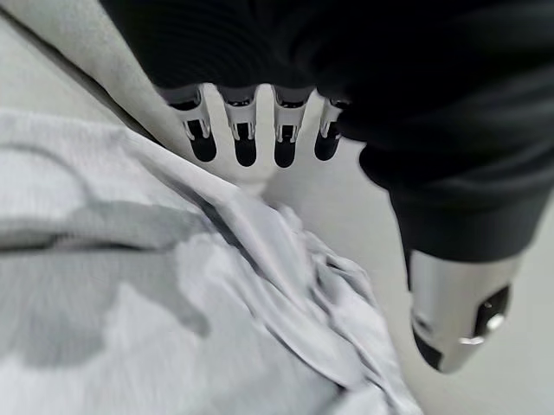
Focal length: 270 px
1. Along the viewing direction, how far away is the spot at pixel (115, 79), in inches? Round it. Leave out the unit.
9
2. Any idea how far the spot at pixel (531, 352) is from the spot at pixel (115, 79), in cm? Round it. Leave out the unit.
66
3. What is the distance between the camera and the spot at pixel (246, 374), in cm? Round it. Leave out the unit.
20
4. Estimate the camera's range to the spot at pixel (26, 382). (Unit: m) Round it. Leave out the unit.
0.12
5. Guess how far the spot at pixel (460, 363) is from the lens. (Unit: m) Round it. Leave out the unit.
0.08
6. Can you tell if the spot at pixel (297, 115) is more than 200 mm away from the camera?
Nope.
